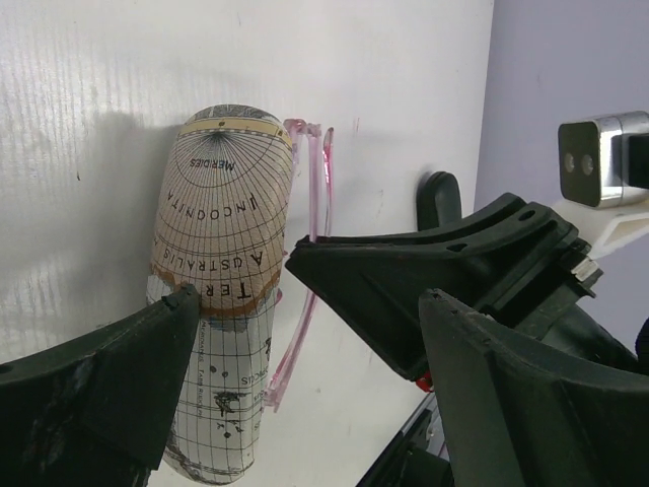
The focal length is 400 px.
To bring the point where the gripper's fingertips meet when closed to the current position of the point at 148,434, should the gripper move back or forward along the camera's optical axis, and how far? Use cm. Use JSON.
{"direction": "back", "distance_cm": 4.2}

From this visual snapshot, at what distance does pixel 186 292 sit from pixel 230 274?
0.055ft

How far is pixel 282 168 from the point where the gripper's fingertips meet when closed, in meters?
0.051

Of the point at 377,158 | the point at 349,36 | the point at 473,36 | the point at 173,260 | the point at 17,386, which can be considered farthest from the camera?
the point at 473,36

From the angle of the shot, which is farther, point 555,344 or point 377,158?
point 377,158

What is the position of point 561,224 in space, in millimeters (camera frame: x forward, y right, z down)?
(163, 97, -10)

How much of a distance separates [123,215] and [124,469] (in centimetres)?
11.7

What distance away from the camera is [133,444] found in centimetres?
9.9

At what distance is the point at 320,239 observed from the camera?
0.210 m

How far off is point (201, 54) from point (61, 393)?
0.584ft

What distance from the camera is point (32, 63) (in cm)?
14.3

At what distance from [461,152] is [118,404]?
56.4cm

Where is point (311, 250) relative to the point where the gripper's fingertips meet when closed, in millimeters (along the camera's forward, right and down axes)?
(44, -1, -18)

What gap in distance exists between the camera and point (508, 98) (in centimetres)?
64.0

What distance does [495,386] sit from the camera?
8.6 cm

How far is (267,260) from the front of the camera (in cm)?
15.1

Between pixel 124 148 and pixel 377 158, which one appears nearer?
pixel 124 148

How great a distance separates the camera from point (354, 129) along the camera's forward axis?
12.90 inches

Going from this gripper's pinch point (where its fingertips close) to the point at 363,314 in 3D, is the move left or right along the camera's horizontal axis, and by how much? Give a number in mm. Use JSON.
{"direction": "right", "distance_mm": 24}

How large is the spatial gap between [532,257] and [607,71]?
569 mm

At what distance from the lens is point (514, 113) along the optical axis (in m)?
0.639

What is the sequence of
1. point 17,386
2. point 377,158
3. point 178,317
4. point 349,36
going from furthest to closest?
1. point 377,158
2. point 349,36
3. point 178,317
4. point 17,386

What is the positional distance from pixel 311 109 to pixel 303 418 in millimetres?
246

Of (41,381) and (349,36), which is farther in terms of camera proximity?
(349,36)

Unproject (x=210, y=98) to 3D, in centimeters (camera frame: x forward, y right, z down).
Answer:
(20.7, -6.1, -7.8)

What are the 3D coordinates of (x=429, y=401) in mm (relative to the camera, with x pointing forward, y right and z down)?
(627, 162, 243)

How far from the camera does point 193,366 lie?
15.8 cm
